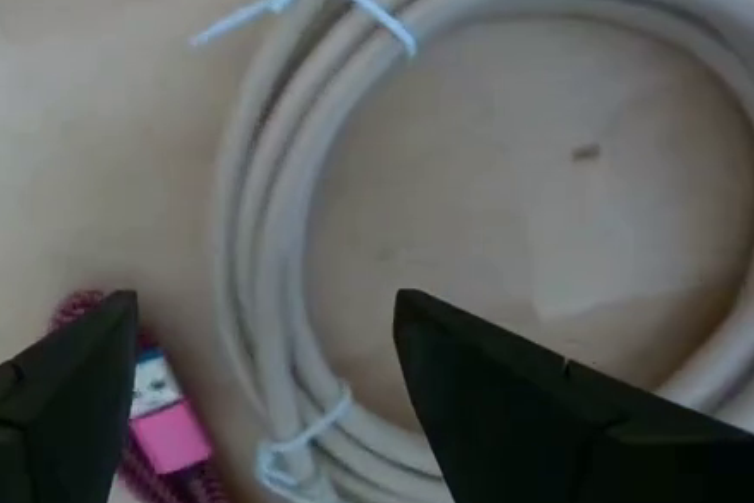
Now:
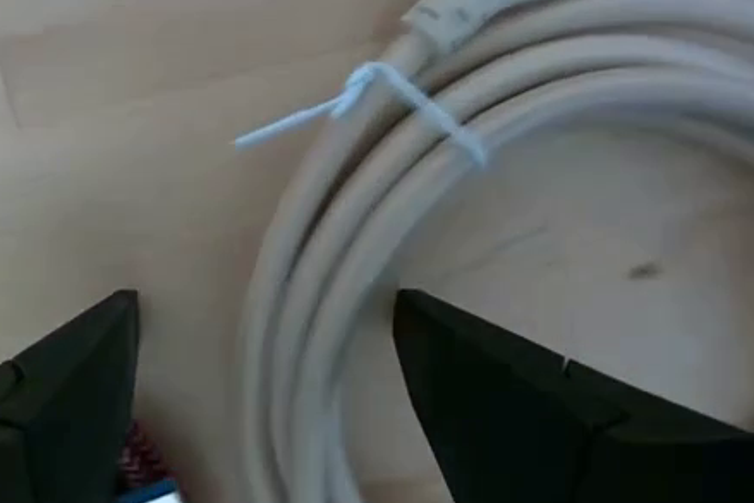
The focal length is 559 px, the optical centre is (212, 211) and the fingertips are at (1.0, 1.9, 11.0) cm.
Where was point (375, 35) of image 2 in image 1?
out of view
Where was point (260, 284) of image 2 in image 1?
[221, 184]
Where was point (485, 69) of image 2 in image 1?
out of view
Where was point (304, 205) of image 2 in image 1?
[254, 93]
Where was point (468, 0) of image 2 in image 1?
out of view
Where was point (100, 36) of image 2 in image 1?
out of view
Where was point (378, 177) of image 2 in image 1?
[316, 64]
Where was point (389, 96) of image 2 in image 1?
out of view
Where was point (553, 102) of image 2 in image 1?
out of view
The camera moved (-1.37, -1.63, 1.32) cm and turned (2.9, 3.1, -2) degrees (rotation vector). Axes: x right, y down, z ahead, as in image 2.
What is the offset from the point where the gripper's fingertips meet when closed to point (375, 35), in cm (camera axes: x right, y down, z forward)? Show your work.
Match in image 1: out of view, so can't triangulate
Depth ≈ 10.2 cm
Right of the camera = (x − centre x) × depth ÷ focal length = (375 − 212) × 10.2 ÷ 559 = 3.0 cm
Down from the camera = (y − centre y) × depth ÷ focal length = (35 − 211) × 10.2 ÷ 559 = -3.2 cm
Offset = (right, down, depth) − fingertips = (3.0, -3.2, 10.2) − (1.0, 1.9, 11.0) = (2.0, -5.1, -0.8) cm
Is that point where the fingertips would close? no
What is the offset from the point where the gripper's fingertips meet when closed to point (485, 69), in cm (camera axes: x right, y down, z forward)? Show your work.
Match in image 1: out of view, so can't triangulate
Depth ≈ 9.6 cm
Right of the camera = (x − centre x) × depth ÷ focal length = (485 − 212) × 9.6 ÷ 559 = 4.7 cm
Down from the camera = (y − centre y) × depth ÷ focal length = (69 − 211) × 9.6 ÷ 559 = -2.4 cm
Offset = (right, down, depth) − fingertips = (4.7, -2.4, 9.6) − (1.0, 1.9, 11.0) = (3.7, -4.3, -1.4) cm
Is that point where the fingertips would close? no
